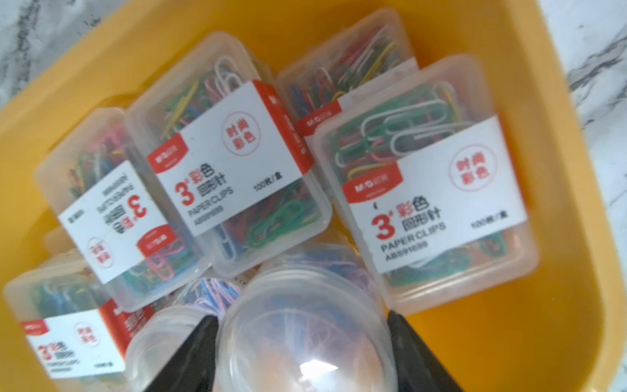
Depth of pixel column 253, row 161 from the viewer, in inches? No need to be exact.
4 in
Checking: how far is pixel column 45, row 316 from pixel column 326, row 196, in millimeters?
143 mm
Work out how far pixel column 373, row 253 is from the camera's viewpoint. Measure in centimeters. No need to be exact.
9 cm
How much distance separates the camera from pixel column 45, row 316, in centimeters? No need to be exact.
13 cm
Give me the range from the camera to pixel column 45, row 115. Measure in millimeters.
88 mm
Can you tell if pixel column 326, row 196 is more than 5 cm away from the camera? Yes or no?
yes
